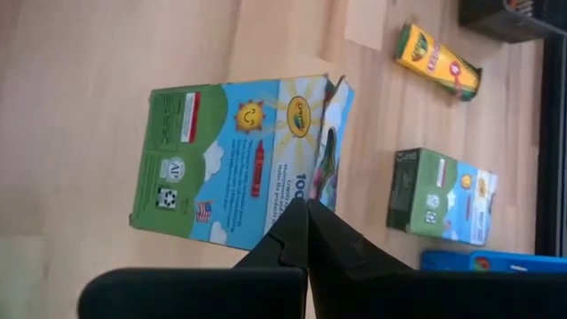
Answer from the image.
the spot at pixel [429, 244] distance from lens: 11.1 inches.
the spot at pixel [450, 55] range from camera: 11.1 inches.
the spot at pixel [161, 22] depth: 7.7 inches.
the spot at pixel [245, 245] camera distance: 4.8 inches.
the spot at pixel [83, 159] z distance from camera: 6.9 inches.
sensor-to-spot at pixel [403, 176] distance: 10.0 inches.
